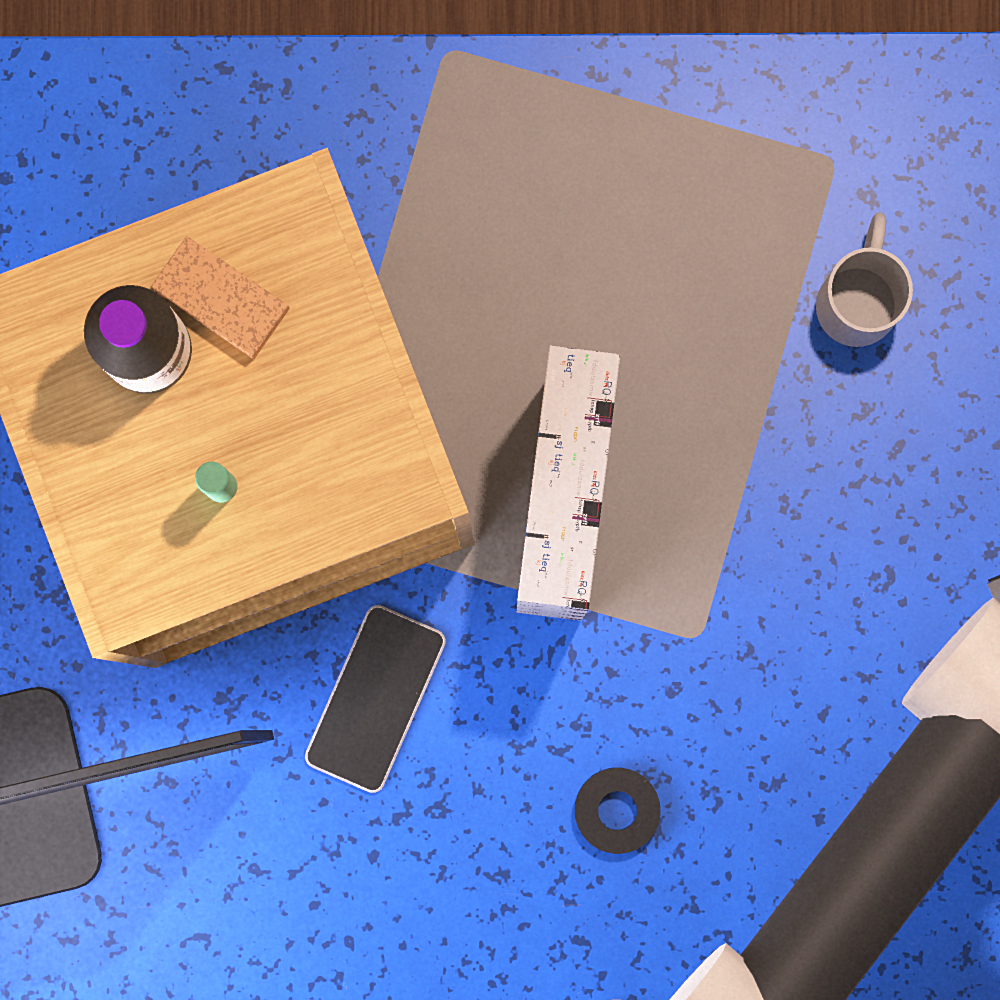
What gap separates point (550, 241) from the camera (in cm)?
296.1

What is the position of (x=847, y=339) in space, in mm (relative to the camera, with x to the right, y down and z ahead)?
(286, -132, 2918)

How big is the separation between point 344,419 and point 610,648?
0.51 metres

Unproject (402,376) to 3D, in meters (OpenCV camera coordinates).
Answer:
(-0.069, -0.087, 2.506)

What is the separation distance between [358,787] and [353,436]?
1.666 ft

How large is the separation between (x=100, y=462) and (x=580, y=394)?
38.5cm

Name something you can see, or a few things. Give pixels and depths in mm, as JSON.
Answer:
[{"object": "box", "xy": [220, 297], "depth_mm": 2490}]

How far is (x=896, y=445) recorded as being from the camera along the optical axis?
9.677 feet

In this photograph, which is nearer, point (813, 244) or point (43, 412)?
point (43, 412)

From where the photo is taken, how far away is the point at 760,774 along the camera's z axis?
115.45 inches

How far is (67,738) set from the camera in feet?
9.60

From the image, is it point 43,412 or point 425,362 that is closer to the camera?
point 43,412

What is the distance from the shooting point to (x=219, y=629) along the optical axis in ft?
9.61

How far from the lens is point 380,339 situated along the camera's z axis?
2508 millimetres

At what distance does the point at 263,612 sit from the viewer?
2.93 metres

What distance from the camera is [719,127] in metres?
2.97

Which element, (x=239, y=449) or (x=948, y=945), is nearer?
(x=239, y=449)

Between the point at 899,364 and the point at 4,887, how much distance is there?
857 mm
